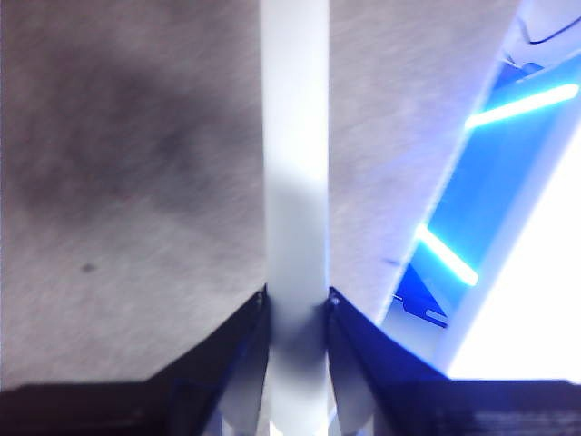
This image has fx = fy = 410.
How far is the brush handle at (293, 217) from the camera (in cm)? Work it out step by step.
Real size ≈ 1.8 cm
Edges: (265, 218), (328, 217)
Apparent size = sqrt((328 - 265)^2 + (218 - 217)^2) = 63 px
Depth = focal length * real size / apparent size = 410 * 1.8 / 63 = 11.7 cm
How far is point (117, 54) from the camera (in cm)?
19.9
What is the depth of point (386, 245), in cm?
21.8
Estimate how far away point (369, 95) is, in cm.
20.5
